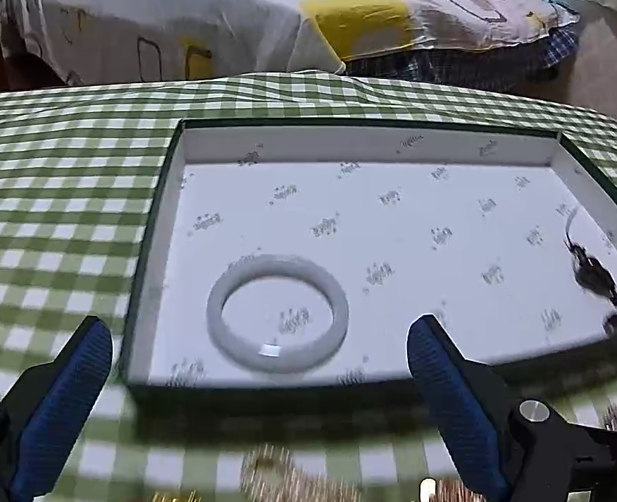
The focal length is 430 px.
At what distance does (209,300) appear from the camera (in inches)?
8.13

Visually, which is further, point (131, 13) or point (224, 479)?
point (131, 13)

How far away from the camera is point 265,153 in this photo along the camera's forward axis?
31.1 cm

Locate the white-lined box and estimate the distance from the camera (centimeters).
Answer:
[402,146], 32.2 centimeters

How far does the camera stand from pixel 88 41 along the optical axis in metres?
0.923

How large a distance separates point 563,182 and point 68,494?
404 mm

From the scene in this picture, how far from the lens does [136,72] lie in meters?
0.798

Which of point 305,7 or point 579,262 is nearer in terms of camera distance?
point 579,262

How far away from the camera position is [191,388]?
0.472ft

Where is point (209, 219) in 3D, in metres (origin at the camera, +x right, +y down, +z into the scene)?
(-0.061, -0.019, 0.262)

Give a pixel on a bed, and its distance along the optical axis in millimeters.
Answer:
[261, 1], 503 millimeters

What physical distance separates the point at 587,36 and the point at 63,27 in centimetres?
186.2

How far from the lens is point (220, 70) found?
61.1cm

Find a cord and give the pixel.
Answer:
[596,276]

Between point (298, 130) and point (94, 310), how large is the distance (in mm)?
187

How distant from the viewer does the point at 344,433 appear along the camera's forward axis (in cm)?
17.1

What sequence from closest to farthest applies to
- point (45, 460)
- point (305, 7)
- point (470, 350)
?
1. point (45, 460)
2. point (470, 350)
3. point (305, 7)

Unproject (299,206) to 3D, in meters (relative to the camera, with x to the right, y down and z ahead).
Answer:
(-0.006, -0.029, 0.278)

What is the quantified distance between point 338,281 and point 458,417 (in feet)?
0.495

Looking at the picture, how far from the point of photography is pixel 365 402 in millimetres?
170

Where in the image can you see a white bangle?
(277, 311)
